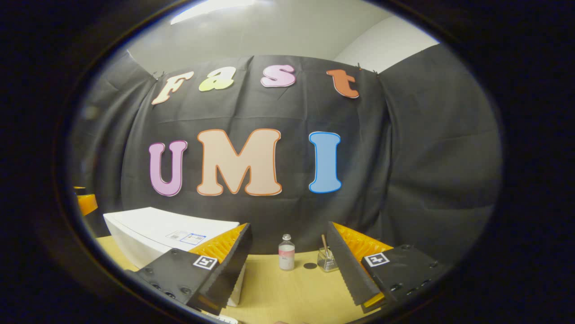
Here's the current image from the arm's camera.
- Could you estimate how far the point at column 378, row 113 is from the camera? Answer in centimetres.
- Estimated at 74 centimeters.
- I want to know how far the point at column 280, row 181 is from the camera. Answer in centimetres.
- Depth: 60 centimeters.
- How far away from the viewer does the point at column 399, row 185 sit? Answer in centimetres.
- The point at column 399, row 185 sits about 68 centimeters away.
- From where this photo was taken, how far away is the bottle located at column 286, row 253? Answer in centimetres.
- Maybe 42 centimeters.
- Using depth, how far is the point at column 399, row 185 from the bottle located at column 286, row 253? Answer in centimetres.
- Close to 76 centimeters.
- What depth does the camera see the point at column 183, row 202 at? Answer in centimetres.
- 52 centimeters from the camera.
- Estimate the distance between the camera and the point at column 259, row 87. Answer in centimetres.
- Depth: 66 centimeters.
